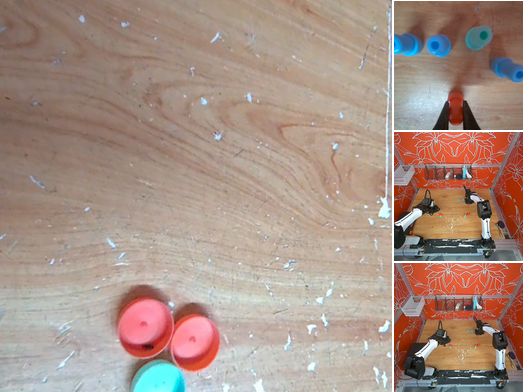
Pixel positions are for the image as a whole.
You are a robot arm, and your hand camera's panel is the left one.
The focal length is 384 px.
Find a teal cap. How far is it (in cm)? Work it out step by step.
Pixel: (156, 389)
Endpoints: (131, 390), (185, 390)
Size in the image = 185 - 131 = 54 px
Physical size ≈ 2.7 cm
Depth = focal length · physical size / size in the image = 384 · 2.7 / 54 = 19.2 cm
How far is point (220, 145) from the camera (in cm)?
20.5
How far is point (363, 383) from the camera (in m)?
0.26
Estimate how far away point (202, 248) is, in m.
0.20
